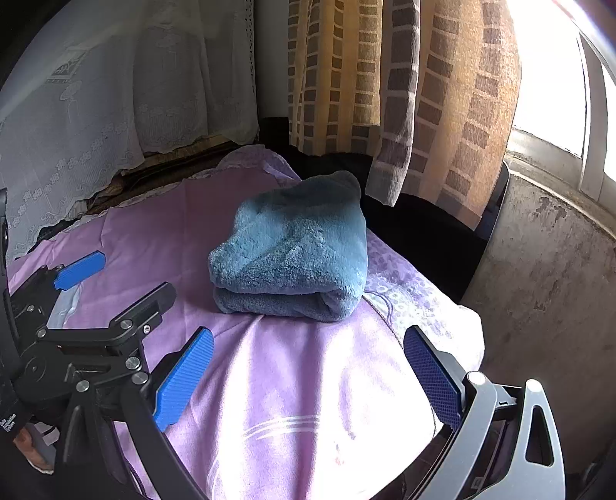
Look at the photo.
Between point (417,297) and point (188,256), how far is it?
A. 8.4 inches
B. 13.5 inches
B
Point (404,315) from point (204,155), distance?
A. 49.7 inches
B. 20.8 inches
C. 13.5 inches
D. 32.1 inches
D
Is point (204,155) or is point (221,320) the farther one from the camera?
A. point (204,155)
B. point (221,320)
A
